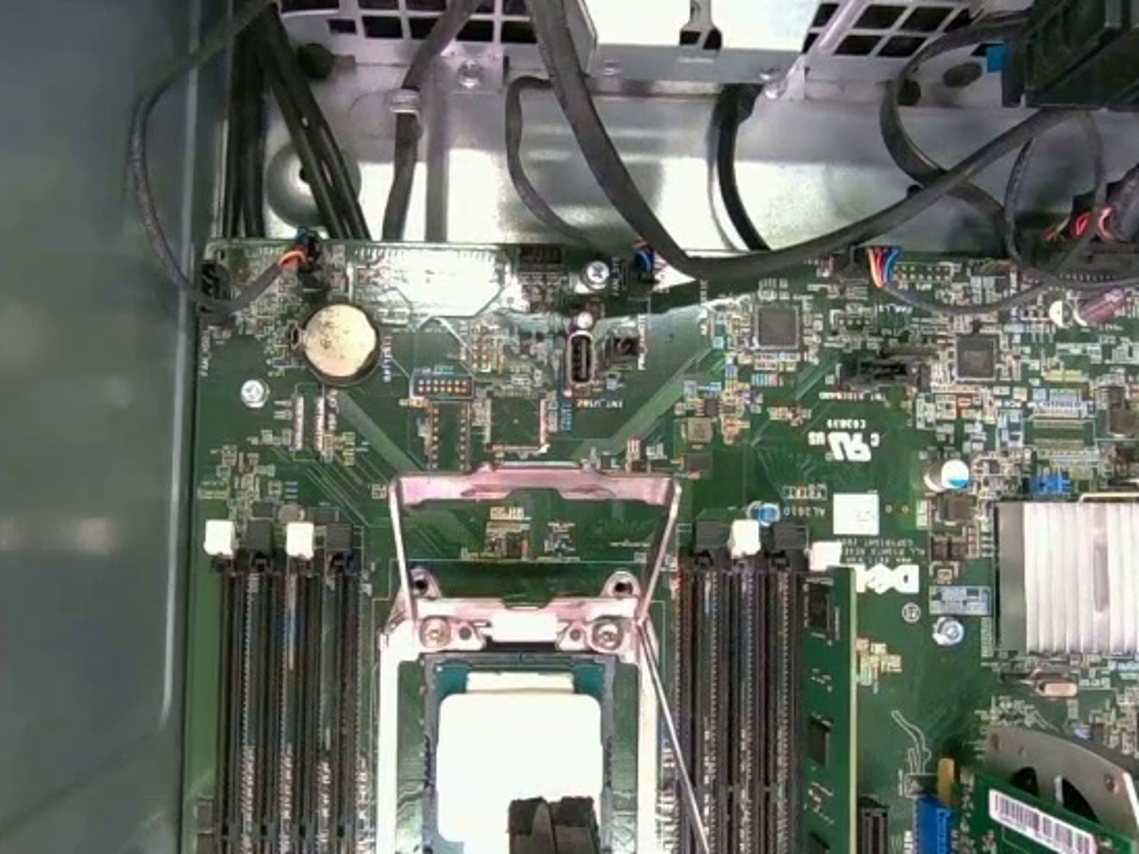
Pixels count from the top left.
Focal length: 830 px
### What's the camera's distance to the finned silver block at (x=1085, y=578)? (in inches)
About 8.8 in.

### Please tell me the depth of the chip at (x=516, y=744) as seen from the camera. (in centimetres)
About 21.8 cm.

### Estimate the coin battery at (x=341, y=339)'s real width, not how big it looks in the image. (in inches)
About 0.9 in.

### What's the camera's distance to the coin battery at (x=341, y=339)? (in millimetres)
About 225 mm.

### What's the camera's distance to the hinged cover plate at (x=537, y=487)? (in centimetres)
About 23.0 cm.

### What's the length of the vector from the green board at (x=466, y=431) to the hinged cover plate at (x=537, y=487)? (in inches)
About 1.0 in.

